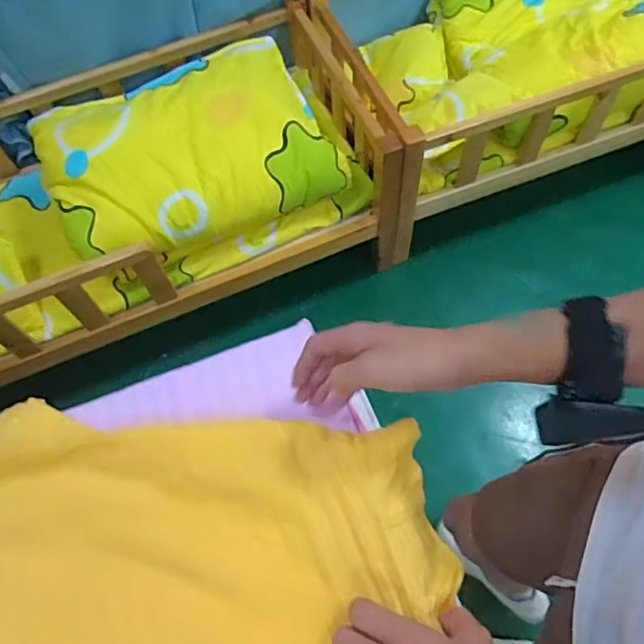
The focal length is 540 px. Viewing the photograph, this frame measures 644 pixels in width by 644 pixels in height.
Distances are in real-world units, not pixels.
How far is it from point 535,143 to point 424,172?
0.357 m

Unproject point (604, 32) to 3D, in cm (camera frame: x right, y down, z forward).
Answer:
(78.7, -80.6, 151.9)

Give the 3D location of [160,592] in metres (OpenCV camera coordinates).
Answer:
(-0.136, 0.227, 0.458)

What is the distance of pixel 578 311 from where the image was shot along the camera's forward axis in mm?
370

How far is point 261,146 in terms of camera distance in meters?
1.411

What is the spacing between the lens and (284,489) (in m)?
0.476

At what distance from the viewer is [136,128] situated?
1.309m

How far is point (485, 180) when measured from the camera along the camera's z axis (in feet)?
5.234

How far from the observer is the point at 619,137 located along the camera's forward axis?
5.577ft

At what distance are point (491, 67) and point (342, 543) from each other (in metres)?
1.503

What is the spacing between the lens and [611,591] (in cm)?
43.3

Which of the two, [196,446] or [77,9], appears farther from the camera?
[77,9]

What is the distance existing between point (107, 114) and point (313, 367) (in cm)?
123.3

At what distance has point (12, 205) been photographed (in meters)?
1.733

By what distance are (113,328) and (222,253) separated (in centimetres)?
34.9

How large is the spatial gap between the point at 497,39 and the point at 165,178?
1.192 meters

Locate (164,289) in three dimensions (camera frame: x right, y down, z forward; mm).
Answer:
(-405, -84, 1400)

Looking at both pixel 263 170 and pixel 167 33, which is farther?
pixel 167 33

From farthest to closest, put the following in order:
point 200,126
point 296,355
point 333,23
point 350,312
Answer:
point 350,312 → point 333,23 → point 200,126 → point 296,355

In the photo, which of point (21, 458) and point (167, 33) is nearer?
point (21, 458)

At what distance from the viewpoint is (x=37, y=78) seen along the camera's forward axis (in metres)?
1.553

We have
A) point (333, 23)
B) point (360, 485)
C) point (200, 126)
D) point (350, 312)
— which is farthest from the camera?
point (350, 312)

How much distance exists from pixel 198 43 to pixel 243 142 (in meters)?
0.439
